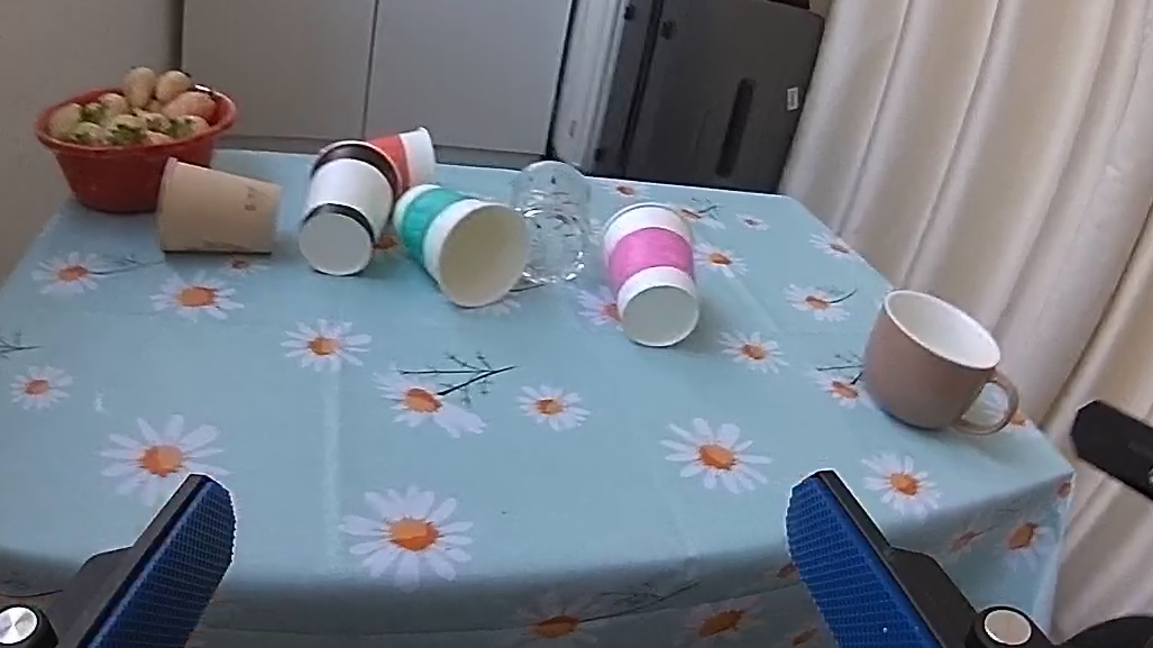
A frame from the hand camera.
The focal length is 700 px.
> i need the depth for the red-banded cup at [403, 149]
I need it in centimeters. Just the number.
56.5
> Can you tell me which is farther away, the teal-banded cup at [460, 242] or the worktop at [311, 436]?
teal-banded cup
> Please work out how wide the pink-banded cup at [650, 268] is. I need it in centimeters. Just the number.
6.0
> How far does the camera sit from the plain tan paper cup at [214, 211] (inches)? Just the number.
18.0
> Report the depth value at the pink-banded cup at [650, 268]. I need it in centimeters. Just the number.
46.4
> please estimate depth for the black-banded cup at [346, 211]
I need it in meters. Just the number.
0.469
